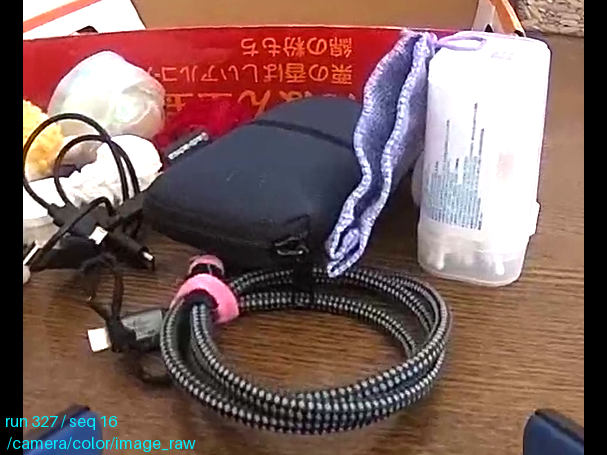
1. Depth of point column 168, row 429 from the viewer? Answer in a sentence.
Seen from the camera, point column 168, row 429 lies at a depth of 18 cm.
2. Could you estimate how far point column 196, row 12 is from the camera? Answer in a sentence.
Judging by eye, point column 196, row 12 is 56 cm from the camera.
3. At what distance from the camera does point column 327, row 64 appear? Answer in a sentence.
The range from the camera to point column 327, row 64 is 33 cm.
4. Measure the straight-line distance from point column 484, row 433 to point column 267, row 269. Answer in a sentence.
The distance separating point column 484, row 433 and point column 267, row 269 is roughly 9 cm.
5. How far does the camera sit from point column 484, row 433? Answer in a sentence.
The scene depth at point column 484, row 433 is 18 cm.
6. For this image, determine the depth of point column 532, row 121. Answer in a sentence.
The depth of point column 532, row 121 is 21 cm.
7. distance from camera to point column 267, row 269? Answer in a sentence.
Point column 267, row 269 is at a depth of 22 cm.
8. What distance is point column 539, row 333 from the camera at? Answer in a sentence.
From the viewpoint of this photo, point column 539, row 333 is 21 cm away.
